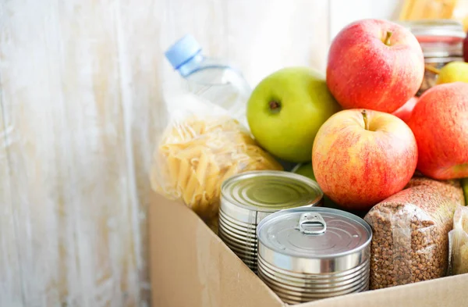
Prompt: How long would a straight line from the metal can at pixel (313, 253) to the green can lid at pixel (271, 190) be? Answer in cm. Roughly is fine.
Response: about 12 cm

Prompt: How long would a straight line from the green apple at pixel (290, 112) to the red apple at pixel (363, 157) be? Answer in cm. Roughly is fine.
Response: about 11 cm

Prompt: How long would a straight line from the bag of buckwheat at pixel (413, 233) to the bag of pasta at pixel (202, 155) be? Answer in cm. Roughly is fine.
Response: about 20 cm

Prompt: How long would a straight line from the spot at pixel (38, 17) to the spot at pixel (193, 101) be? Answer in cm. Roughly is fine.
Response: about 16 cm

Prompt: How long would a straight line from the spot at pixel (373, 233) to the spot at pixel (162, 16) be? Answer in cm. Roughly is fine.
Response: about 33 cm

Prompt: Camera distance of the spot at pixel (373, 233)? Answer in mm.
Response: about 509 mm

